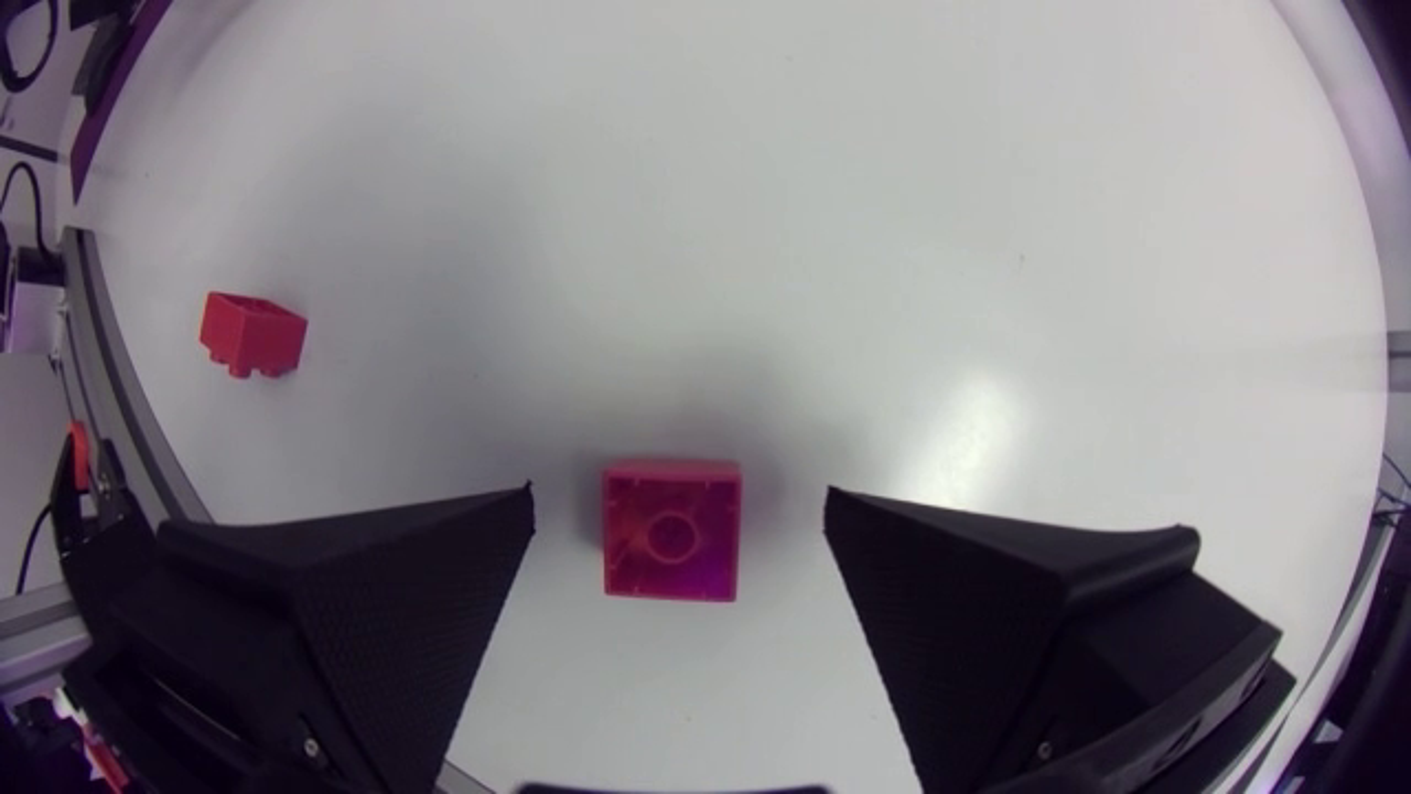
* **the red plastic duplo brick at (669, 497) physical width (inches):** 1.2
* **depth at the red plastic duplo brick at (669, 497) (inches):** 4.4
